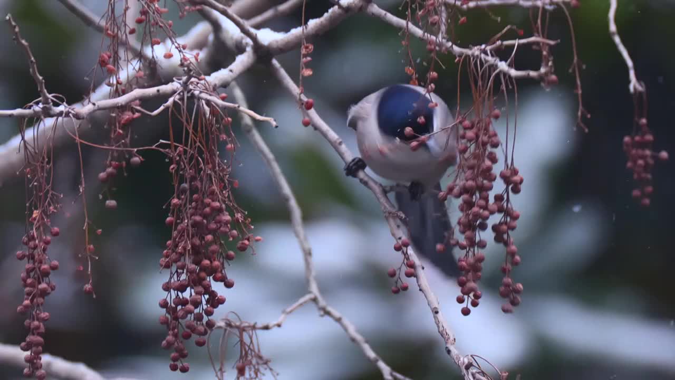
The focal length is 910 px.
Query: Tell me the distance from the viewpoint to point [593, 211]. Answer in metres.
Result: Approximately 1.272 metres.
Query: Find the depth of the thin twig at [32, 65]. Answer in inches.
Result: Approximately 29.5 inches.
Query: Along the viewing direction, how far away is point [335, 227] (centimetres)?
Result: Approximately 125.2 centimetres.
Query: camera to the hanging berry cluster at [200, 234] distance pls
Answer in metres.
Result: Approximately 0.754 metres.
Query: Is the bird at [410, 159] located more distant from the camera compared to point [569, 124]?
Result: No.
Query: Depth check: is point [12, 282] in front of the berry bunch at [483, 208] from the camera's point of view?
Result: No.
